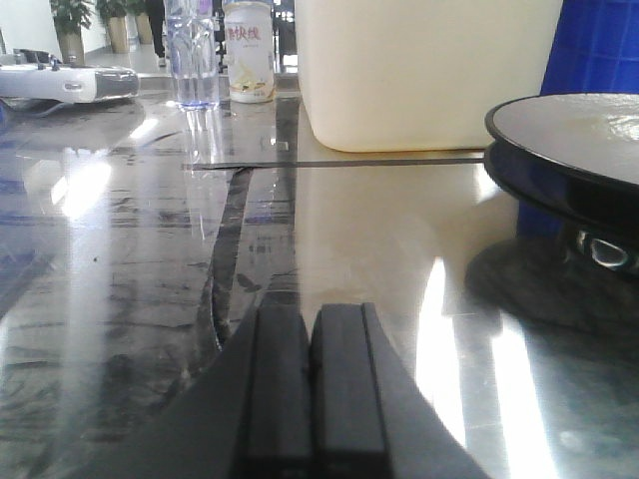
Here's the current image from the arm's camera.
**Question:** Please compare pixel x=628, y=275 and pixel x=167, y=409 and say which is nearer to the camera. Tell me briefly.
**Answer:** Pixel x=167, y=409, by the look of it.

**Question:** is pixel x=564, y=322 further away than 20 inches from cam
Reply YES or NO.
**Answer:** NO

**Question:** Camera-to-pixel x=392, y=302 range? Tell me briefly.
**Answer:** It's 10.3 inches away.

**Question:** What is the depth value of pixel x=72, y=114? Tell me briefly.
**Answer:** 25.0 inches or so.

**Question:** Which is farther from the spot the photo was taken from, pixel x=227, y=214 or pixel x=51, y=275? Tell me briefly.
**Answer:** I'd go with pixel x=227, y=214.

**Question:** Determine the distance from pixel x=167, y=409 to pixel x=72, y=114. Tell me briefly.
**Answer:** Around 25.5 inches.

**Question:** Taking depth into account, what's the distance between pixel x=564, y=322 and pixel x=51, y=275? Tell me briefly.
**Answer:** It's about 11.0 inches.

